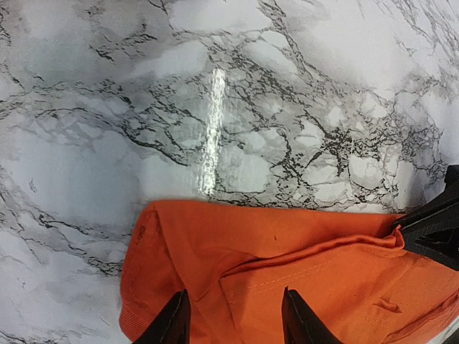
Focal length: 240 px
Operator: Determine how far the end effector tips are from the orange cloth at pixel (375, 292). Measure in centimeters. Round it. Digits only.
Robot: 14
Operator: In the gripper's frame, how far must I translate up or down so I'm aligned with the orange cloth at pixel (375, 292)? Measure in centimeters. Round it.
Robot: 7 down
